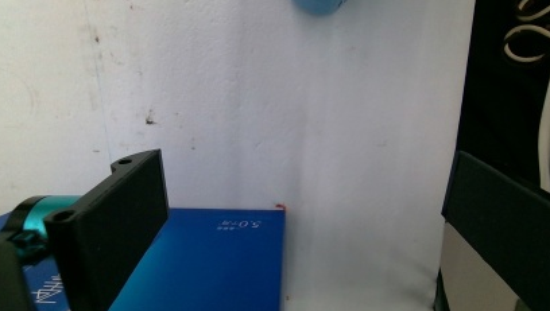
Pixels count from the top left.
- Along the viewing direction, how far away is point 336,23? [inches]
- It's 8.7 inches away.
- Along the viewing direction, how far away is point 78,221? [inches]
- It's 2.4 inches away.
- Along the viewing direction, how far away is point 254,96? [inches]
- It's 9.4 inches away.
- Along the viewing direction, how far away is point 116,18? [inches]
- It's 9.1 inches away.
